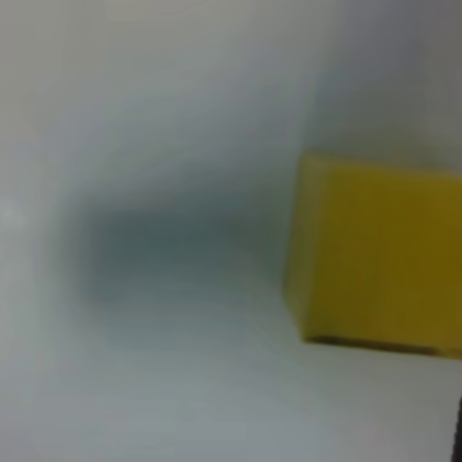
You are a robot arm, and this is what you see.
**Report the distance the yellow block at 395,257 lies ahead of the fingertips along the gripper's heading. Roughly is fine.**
The yellow block at 395,257 is 3 centimeters ahead.

